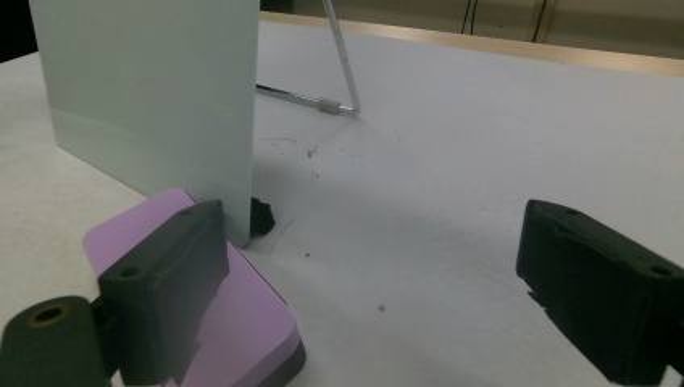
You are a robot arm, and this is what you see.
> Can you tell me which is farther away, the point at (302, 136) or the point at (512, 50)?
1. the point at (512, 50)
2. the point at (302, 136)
1. the point at (512, 50)
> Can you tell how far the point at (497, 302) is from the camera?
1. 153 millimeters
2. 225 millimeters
1. 153 millimeters
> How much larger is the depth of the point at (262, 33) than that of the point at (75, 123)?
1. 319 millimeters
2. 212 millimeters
2. 212 millimeters
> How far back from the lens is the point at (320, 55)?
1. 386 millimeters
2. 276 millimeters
1. 386 millimeters
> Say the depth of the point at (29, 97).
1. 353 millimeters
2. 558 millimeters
1. 353 millimeters
